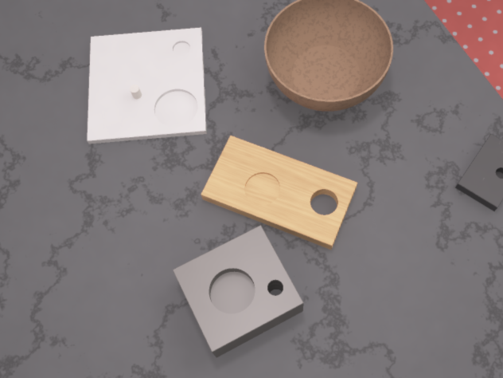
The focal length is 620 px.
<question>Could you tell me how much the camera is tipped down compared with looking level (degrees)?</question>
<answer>67 deg</answer>
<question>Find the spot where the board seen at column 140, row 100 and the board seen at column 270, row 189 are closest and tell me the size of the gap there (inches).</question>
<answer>1.2 inches</answer>
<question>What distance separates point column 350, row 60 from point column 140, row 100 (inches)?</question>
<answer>10.4 inches</answer>
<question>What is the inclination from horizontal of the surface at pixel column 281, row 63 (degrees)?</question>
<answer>48 deg</answer>
